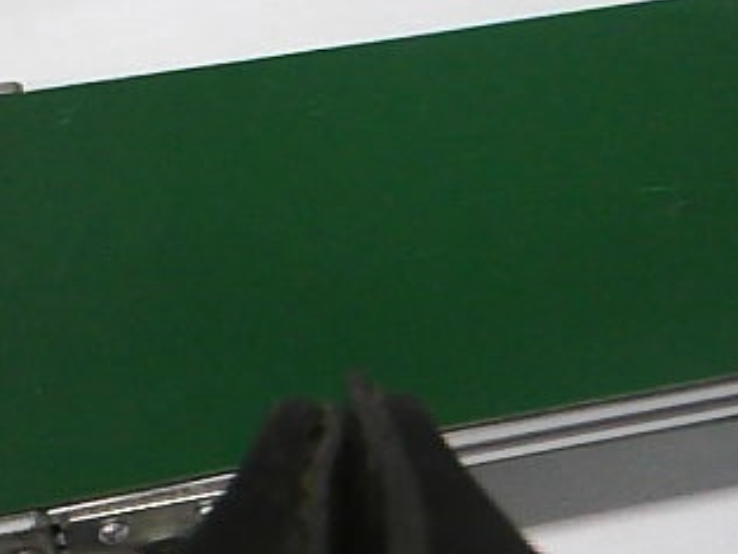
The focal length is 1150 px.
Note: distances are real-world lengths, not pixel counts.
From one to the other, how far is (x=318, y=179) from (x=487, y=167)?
0.05 metres

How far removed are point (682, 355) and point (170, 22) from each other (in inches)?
10.88

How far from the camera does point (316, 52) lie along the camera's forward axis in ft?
1.27

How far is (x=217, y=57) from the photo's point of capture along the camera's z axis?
48.2cm

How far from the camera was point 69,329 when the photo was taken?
323 mm

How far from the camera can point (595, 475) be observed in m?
0.35

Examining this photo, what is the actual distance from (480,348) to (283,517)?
0.23 m

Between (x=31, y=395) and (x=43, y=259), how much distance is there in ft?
0.15

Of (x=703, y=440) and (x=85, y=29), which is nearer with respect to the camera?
(x=703, y=440)

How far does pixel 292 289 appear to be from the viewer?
1.091 ft

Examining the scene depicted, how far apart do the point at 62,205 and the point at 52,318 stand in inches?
1.63

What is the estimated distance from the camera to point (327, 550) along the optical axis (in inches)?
3.68

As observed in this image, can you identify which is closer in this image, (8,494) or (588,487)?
(8,494)

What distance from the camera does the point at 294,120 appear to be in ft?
1.21

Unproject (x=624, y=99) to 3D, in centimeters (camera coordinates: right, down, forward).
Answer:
(8.4, -5.8, 37.8)

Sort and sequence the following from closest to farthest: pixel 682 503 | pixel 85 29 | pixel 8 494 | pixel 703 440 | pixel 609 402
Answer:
pixel 8 494, pixel 609 402, pixel 703 440, pixel 682 503, pixel 85 29

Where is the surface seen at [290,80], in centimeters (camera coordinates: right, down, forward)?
(-2.6, -6.5, 38.0)

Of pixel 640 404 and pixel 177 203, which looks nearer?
pixel 640 404

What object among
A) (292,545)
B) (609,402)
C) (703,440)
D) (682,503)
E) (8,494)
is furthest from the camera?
(682,503)

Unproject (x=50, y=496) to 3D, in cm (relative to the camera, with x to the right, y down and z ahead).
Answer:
(-8.0, 5.5, 29.3)

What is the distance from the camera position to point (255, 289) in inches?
13.08

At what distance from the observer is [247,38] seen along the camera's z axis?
489 millimetres
